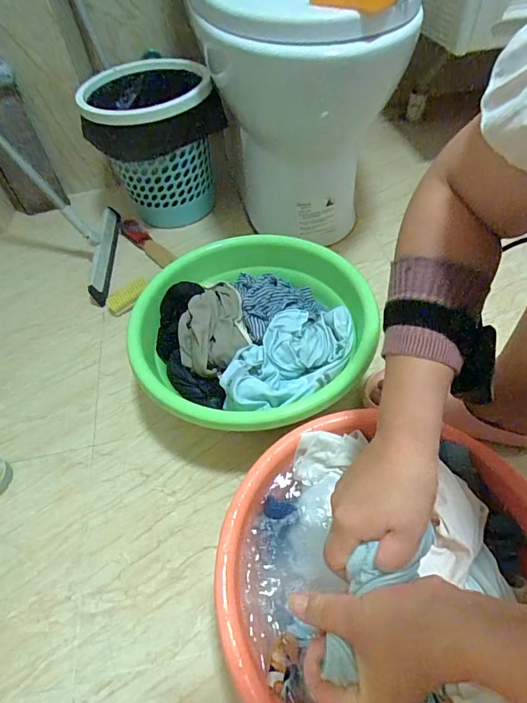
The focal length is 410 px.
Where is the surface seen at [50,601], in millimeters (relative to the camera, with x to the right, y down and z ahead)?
(-265, 312, 510)

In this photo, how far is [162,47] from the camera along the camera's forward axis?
106.7 centimetres

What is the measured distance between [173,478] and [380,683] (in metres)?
0.396

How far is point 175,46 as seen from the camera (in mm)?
1058

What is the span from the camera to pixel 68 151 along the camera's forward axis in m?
0.990

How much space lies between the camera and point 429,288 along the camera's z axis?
32.6cm

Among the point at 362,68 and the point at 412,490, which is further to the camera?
the point at 362,68

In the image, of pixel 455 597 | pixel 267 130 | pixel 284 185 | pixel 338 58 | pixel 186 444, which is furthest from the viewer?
pixel 284 185

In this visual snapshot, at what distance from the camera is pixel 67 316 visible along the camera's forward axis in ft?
2.648

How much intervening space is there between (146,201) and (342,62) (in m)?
0.510

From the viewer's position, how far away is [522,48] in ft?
0.809

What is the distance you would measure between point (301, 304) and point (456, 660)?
492mm

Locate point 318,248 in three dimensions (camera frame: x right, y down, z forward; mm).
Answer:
(91, -170, 677)

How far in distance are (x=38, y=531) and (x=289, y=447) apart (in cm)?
37.6

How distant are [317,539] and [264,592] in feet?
0.254

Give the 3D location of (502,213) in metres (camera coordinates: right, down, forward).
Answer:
(0.184, -0.107, 0.316)

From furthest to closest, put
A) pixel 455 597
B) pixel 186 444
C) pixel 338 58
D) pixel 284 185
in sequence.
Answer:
pixel 284 185, pixel 186 444, pixel 338 58, pixel 455 597

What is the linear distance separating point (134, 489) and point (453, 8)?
3.422 feet

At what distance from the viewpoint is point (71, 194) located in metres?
1.036

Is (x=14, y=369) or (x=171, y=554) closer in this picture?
(x=171, y=554)

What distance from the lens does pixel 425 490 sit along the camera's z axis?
30.5 centimetres

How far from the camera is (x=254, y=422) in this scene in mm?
504

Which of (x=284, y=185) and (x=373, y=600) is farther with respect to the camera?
(x=284, y=185)
